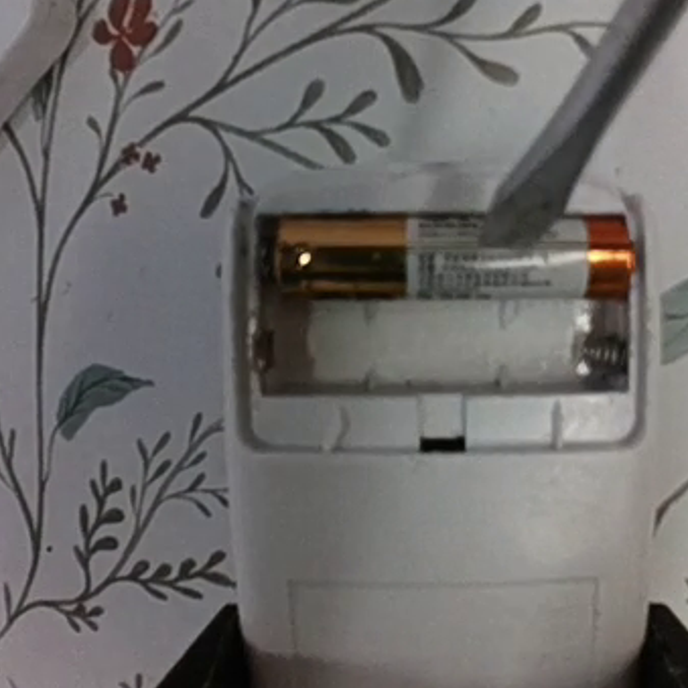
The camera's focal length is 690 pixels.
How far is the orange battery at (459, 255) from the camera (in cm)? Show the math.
True span ~ 4.5 cm
Endpoints: (260, 254), (636, 257)
Apparent span = sqrt((636 - 260)**2 + (257 - 254)**2) = 376 px
Distance = focal length * true span / apparent span = 690 * 4.5 / 376 = 8.3 cm
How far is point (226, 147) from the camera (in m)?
0.115
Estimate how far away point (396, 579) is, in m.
0.078
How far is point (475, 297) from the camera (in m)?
0.082
